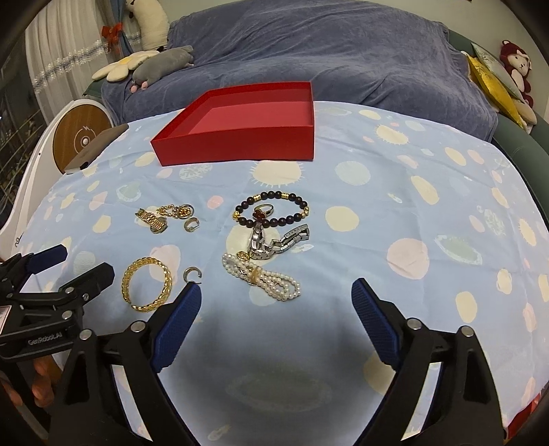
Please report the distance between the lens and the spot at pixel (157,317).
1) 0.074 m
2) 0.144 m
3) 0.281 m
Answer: 1)
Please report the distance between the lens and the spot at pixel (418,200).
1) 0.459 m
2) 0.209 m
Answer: 2)
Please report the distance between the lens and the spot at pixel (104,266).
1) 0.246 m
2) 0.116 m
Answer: 2)
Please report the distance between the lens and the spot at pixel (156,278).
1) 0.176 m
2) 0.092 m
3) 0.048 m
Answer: 1)
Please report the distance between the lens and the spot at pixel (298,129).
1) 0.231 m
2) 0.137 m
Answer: 1)
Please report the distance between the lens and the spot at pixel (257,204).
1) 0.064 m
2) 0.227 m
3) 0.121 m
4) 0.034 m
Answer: 2)
